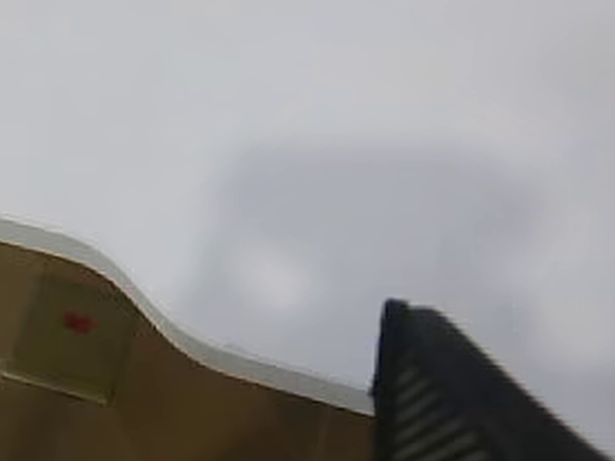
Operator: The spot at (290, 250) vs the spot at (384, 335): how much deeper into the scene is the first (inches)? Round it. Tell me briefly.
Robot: Something like 9 in.
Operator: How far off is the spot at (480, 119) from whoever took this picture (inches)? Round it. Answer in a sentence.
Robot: The camera is 15 in from the spot at (480, 119).
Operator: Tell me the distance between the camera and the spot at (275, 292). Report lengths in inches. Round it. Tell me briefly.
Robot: Maybe 14 in.
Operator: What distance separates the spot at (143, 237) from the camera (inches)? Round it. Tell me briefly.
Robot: Maybe 14 in.
